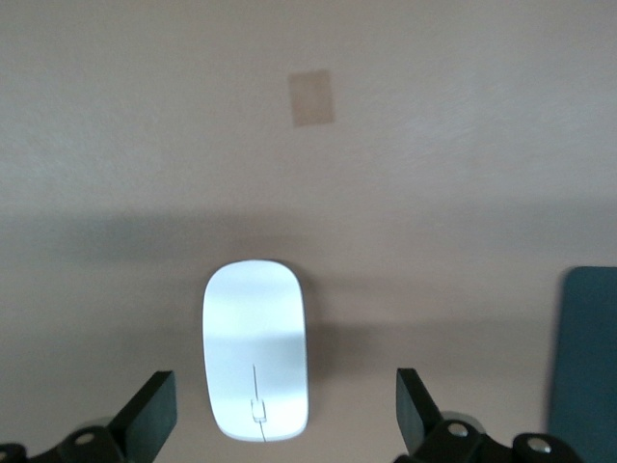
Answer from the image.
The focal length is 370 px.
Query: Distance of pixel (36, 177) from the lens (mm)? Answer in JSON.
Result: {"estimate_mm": 218}
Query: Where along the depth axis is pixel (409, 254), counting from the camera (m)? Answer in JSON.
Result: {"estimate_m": 0.222}
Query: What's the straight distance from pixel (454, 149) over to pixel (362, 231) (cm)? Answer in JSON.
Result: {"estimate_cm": 7.0}
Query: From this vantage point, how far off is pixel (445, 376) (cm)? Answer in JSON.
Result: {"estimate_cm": 23.1}
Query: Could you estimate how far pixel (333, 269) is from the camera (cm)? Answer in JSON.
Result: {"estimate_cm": 22.4}
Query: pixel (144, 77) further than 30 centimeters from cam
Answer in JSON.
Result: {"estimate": false}
